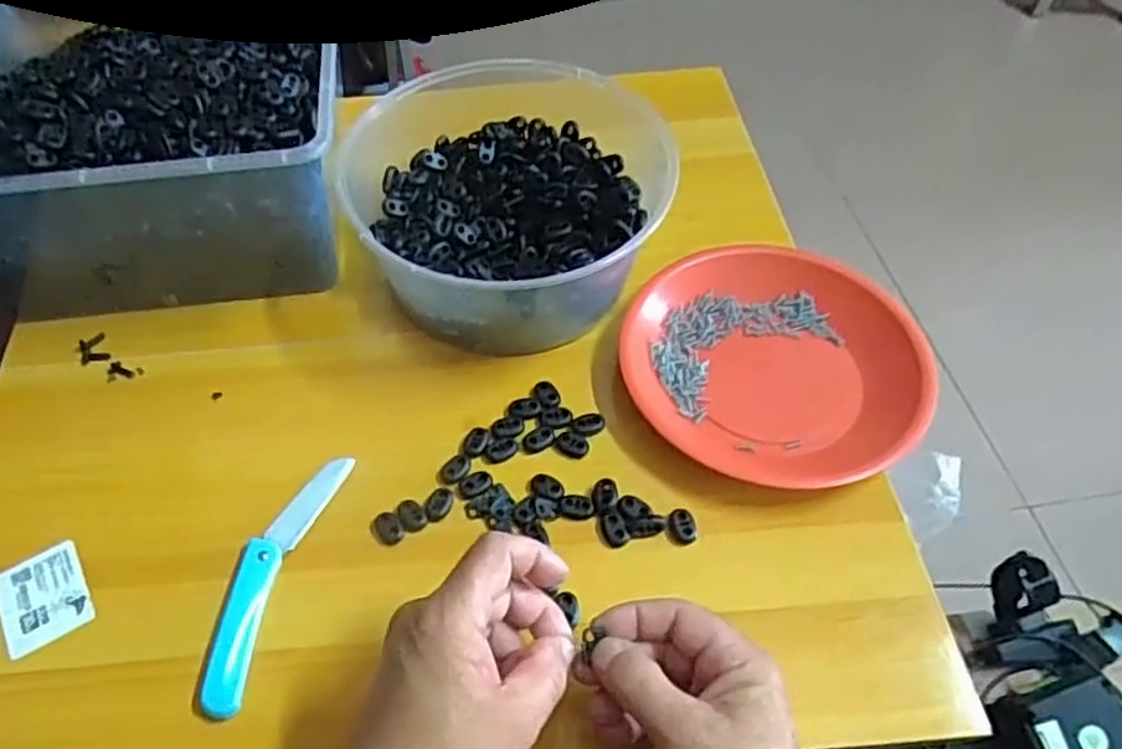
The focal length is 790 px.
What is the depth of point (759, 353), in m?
0.515
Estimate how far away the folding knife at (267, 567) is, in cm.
46.9
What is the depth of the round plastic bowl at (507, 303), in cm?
57.2
